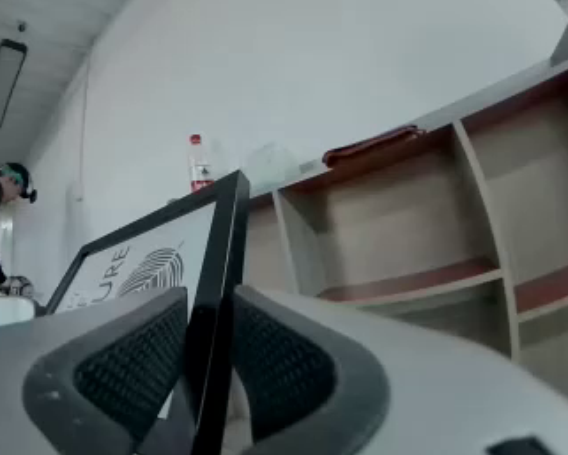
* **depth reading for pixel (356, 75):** 52.0 cm
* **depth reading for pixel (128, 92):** 99.3 cm
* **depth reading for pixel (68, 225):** 129.6 cm
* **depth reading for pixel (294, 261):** 47.3 cm
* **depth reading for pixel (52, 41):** 117.1 cm
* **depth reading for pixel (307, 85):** 57.6 cm
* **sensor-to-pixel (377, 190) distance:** 52.2 cm
